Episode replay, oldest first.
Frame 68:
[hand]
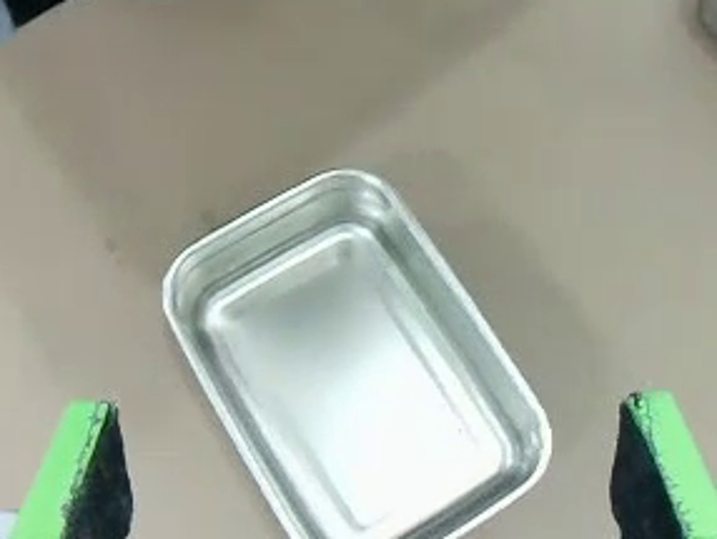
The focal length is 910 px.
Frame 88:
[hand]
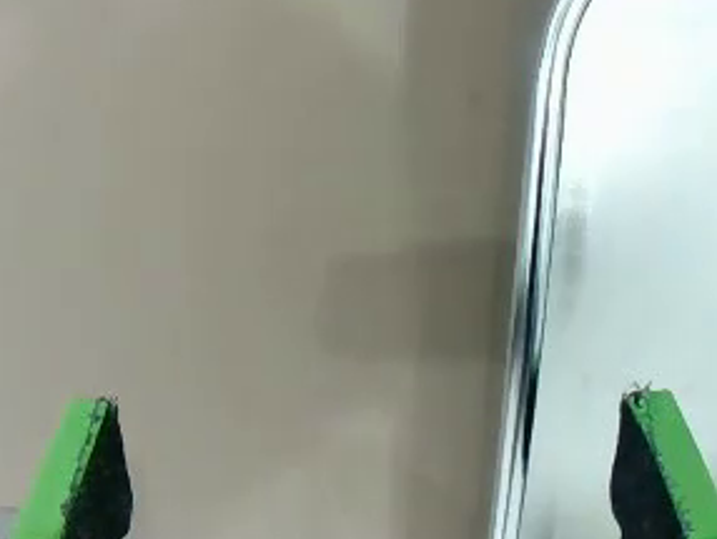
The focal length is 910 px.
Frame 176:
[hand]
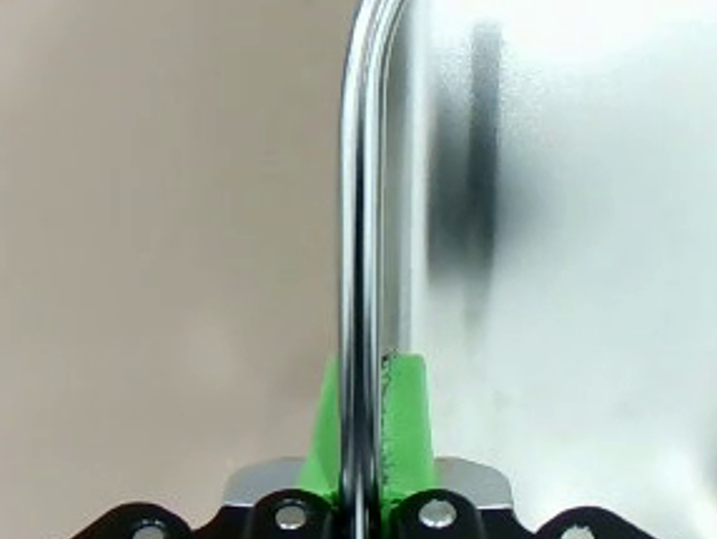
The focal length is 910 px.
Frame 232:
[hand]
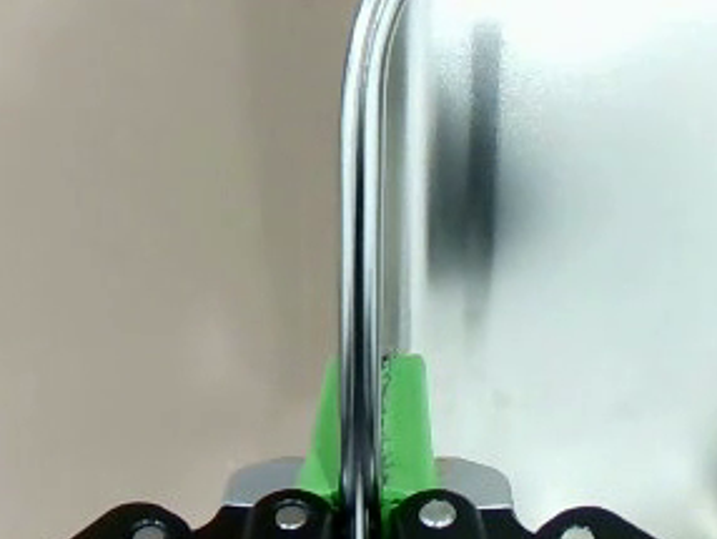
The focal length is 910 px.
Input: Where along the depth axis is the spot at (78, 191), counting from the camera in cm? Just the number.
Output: 31.3
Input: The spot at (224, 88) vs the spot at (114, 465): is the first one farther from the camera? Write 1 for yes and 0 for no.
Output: 0
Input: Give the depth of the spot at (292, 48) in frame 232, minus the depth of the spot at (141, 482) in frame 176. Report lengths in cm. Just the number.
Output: -5.9
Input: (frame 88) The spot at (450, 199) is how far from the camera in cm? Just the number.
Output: 18.3
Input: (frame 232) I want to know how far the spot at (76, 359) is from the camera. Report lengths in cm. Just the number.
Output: 33.6
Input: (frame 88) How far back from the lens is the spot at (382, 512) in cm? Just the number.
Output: 21.2
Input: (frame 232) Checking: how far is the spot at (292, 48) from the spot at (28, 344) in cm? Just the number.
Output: 15.1
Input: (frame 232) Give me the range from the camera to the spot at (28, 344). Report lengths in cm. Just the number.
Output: 33.3
